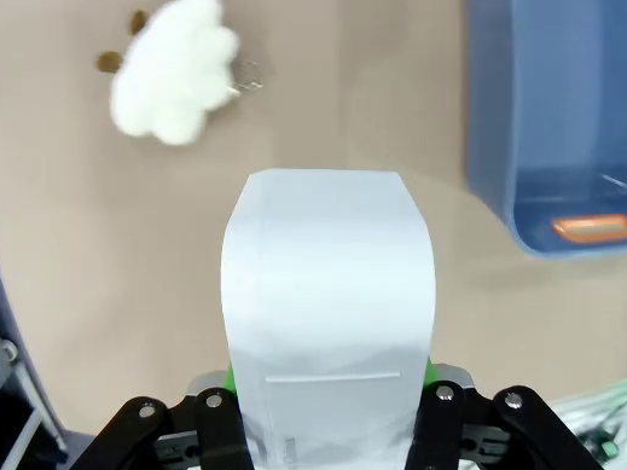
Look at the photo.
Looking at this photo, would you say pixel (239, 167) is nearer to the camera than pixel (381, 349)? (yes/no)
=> no
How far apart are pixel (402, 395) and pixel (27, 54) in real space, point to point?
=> roughly 35.7 cm
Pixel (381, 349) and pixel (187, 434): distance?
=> roughly 5.2 cm
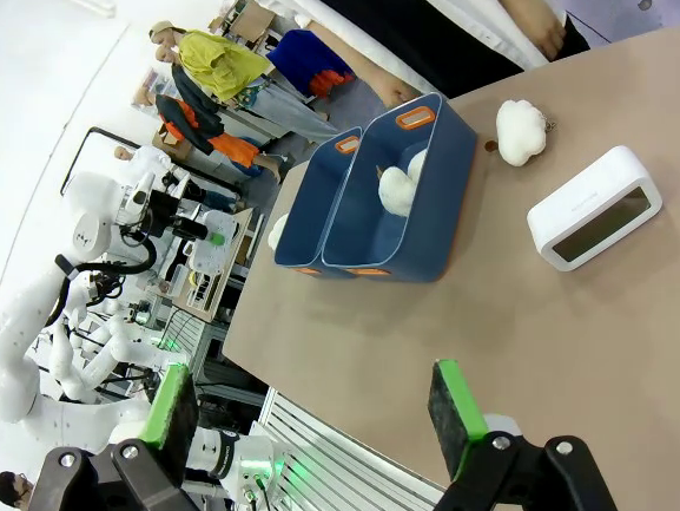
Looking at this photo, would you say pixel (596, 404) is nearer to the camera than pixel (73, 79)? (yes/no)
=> yes
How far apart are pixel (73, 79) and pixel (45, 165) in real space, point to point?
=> roughly 108.5 cm
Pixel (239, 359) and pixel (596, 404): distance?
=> roughly 89.2 cm
